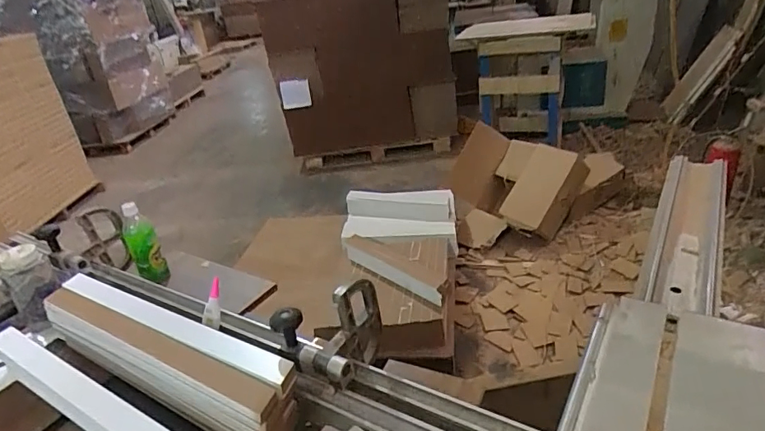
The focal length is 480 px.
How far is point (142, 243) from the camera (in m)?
1.150
